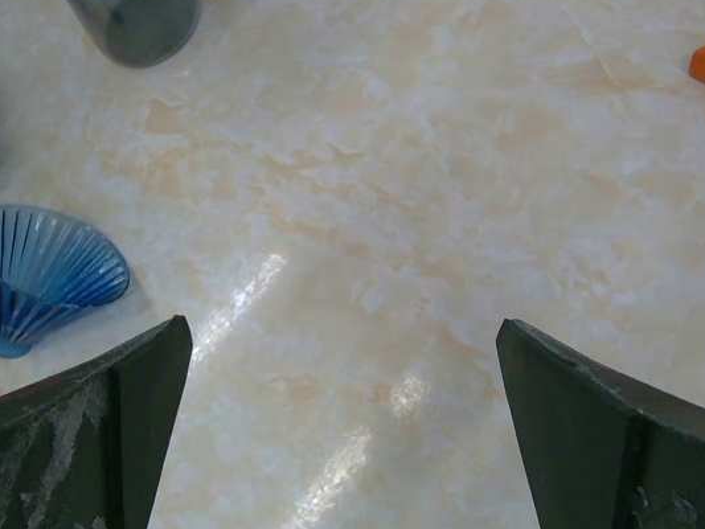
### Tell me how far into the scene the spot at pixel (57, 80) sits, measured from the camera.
About 425mm from the camera.

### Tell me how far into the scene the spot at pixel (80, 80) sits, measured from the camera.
About 419mm from the camera.

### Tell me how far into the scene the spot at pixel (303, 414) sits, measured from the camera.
About 305mm from the camera.

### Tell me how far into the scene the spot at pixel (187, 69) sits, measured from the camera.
About 398mm from the camera.

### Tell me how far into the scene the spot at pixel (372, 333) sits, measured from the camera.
About 310mm from the camera.

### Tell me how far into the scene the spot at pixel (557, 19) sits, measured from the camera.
About 344mm from the camera.

